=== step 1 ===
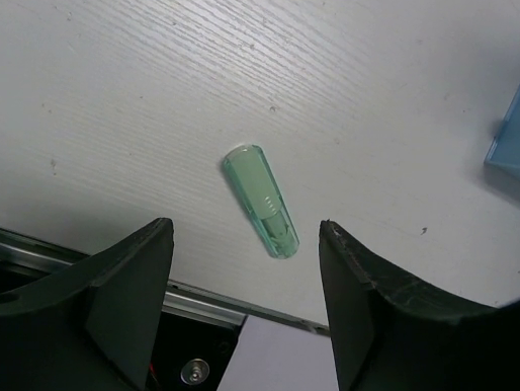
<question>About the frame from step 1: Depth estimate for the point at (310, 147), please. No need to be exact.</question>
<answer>around 28 cm</answer>
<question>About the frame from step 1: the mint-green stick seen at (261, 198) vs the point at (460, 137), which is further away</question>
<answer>the point at (460, 137)</answer>
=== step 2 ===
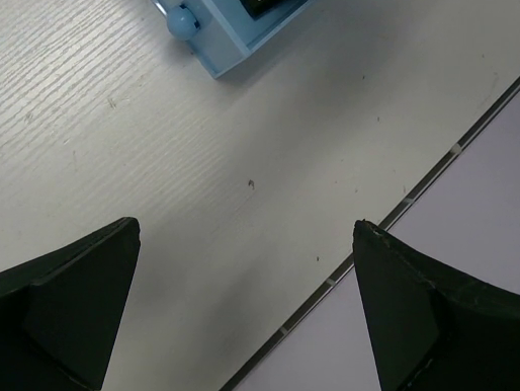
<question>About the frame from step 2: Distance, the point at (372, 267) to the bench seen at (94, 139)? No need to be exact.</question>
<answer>around 20 cm</answer>
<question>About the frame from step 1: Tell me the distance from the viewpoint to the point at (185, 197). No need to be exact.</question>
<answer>around 26 cm</answer>
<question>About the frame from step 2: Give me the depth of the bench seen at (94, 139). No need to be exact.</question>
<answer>around 25 cm</answer>
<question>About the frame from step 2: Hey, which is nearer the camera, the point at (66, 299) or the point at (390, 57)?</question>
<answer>the point at (66, 299)</answer>
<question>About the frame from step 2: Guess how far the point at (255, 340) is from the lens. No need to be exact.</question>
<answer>around 30 cm</answer>
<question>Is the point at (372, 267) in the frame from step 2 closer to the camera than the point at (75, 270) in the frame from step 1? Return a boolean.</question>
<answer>false</answer>
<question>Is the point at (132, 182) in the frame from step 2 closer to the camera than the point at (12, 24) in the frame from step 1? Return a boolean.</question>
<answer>false</answer>
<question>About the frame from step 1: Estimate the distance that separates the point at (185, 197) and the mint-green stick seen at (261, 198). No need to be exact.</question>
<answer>around 5 cm</answer>
